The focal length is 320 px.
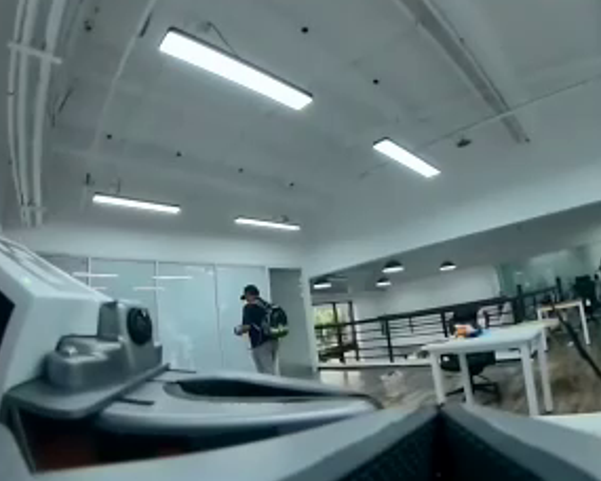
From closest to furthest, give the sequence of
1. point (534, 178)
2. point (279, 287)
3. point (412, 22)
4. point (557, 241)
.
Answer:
point (412, 22) < point (534, 178) < point (557, 241) < point (279, 287)

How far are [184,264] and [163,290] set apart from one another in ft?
1.774

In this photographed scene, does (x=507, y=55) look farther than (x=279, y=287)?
No

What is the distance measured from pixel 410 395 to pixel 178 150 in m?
4.379

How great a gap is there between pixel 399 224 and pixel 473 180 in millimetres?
1408

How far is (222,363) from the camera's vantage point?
212.64 inches

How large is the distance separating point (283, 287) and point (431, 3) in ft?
17.539

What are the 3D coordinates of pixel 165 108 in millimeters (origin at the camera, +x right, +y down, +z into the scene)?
(-1615, -1457, 3764)

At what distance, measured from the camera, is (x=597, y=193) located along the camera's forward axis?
2.825m

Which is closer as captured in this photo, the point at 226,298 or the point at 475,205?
the point at 475,205

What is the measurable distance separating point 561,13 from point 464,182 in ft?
9.152

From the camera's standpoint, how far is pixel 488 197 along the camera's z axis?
3.995 m

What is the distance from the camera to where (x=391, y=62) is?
2857 mm

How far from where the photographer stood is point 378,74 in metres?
3.059

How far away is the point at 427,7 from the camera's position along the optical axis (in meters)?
2.055

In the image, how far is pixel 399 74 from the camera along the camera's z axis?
2999 mm

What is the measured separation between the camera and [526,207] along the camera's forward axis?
11.757 feet

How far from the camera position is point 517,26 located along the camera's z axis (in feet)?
6.765

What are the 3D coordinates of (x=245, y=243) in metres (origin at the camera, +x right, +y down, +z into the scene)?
(-1.016, 0.057, 6.320)

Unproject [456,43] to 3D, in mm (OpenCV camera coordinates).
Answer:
(1209, -1781, 2313)

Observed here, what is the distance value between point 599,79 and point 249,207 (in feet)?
19.224

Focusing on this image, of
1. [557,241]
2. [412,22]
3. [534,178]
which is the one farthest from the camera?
[557,241]
